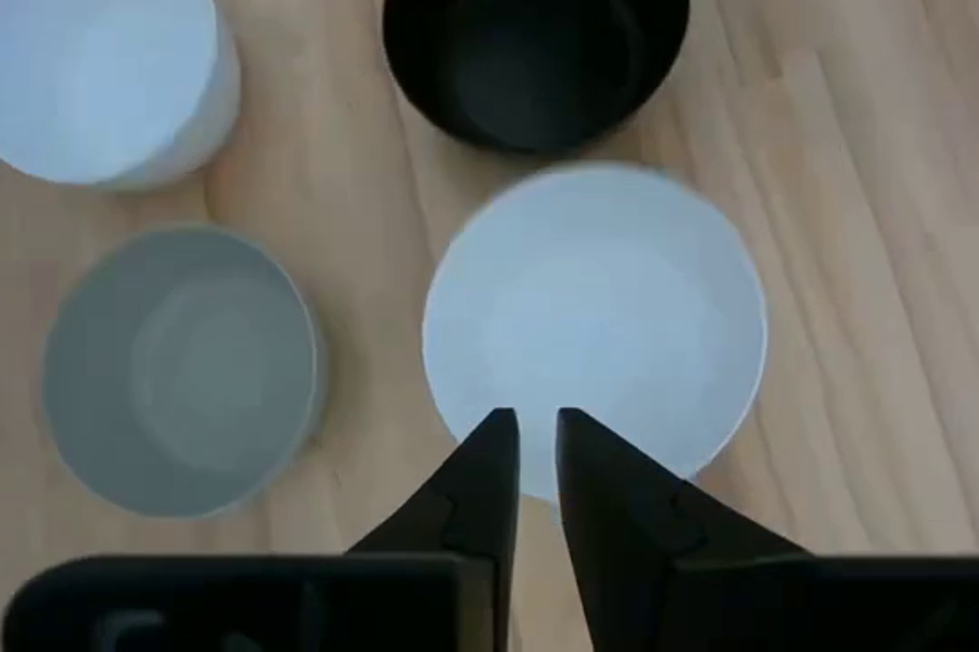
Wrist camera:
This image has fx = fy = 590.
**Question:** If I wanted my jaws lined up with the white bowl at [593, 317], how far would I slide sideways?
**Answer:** Right by 4.5 centimetres.

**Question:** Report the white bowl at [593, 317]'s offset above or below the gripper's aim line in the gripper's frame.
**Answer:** Down by 5.0 centimetres.

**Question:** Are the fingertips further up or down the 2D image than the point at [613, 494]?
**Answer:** Up.

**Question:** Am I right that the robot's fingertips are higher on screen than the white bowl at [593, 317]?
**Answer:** No.

